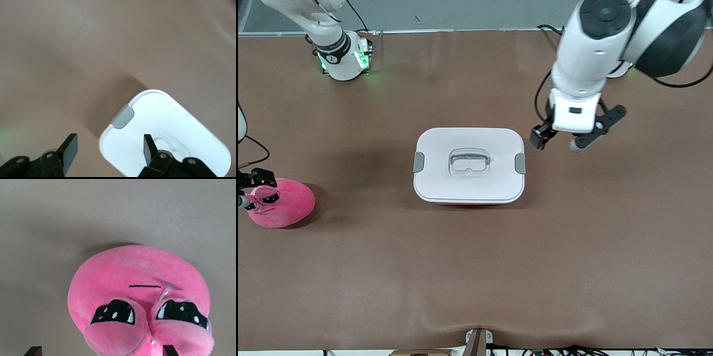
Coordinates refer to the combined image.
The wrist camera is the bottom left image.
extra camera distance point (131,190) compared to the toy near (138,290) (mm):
80
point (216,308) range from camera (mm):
326
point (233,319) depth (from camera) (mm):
329
